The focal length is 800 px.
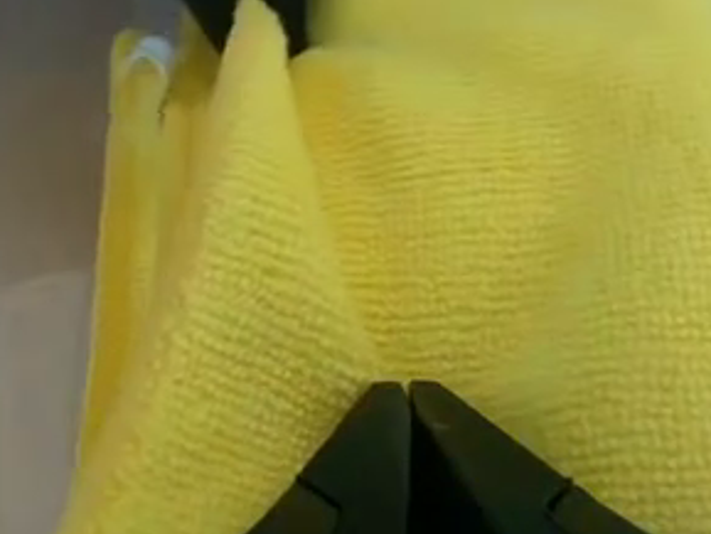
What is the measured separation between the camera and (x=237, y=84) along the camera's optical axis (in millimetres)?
132

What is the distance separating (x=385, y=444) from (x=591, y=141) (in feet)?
0.214

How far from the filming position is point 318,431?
10.8cm

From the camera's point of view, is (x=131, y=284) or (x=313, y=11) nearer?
(x=131, y=284)

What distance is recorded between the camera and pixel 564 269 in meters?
0.114

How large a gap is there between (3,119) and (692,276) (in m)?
0.131

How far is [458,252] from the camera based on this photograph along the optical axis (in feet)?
0.390

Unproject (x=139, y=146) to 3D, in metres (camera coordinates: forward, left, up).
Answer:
(0.147, 0.040, 0.022)

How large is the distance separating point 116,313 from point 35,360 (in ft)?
0.050

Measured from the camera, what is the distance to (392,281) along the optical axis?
0.390 ft

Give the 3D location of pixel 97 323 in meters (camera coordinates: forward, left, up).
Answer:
(0.129, 0.042, -0.009)

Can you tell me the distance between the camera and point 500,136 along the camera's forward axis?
0.129 metres

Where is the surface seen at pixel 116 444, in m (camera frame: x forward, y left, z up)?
(0.101, 0.031, -0.023)

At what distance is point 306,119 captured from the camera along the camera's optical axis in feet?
0.455

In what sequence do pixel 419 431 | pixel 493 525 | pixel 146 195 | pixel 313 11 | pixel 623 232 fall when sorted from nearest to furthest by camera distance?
pixel 493 525 → pixel 419 431 → pixel 623 232 → pixel 146 195 → pixel 313 11

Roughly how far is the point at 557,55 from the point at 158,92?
0.243 ft

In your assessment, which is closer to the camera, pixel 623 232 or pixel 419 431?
pixel 419 431

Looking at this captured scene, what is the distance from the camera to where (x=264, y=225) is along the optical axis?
4.52 inches

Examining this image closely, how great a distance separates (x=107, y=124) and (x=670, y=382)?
0.115m

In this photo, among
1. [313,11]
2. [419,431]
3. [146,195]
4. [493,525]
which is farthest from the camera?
[313,11]

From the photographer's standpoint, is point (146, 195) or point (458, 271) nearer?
point (458, 271)

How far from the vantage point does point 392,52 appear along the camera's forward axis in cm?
14.5

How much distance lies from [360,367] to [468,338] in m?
0.016
